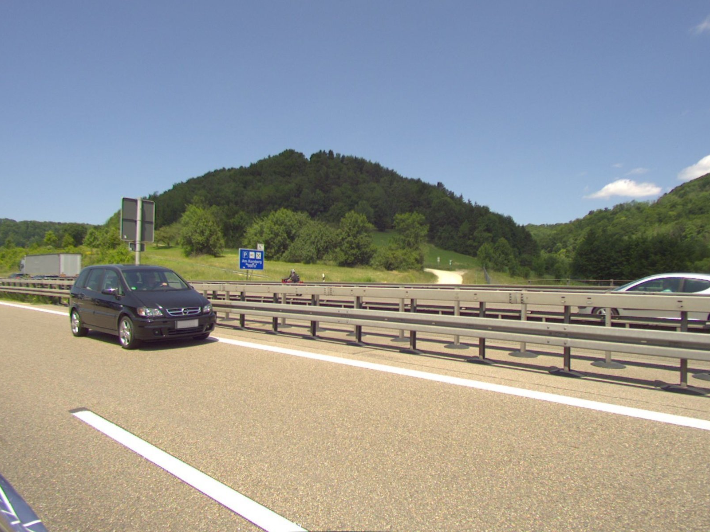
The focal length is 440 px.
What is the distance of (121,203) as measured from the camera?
16.6 metres

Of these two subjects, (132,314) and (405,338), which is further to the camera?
(405,338)

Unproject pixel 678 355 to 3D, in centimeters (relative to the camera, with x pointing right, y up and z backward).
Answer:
(379, -102, -527)

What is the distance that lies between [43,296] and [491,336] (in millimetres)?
22600

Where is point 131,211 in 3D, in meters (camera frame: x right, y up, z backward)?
(-8.66, 2.05, -16.98)

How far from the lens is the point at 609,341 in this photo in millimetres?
5746

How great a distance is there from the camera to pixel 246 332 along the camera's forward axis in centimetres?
1121

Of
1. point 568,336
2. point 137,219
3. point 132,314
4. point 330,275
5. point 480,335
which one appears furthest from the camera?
point 330,275

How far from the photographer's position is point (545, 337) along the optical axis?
6312mm

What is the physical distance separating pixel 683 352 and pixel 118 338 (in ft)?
30.1

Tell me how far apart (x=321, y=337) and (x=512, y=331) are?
493cm

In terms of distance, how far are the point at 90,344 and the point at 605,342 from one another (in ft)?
30.6

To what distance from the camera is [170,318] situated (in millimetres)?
8841

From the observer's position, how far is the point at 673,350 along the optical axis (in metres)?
5.30

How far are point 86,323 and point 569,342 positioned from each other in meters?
9.46

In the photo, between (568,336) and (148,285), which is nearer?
(568,336)

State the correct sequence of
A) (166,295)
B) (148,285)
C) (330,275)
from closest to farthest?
1. (166,295)
2. (148,285)
3. (330,275)

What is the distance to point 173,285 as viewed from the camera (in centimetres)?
1020

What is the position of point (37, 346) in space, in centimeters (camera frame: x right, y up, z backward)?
(-642, -159, -884)

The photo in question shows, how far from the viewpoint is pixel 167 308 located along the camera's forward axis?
8.92 metres

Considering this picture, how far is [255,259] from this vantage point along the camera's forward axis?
1749 inches

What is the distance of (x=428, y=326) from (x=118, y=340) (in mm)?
5975

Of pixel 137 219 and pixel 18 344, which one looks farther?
pixel 137 219
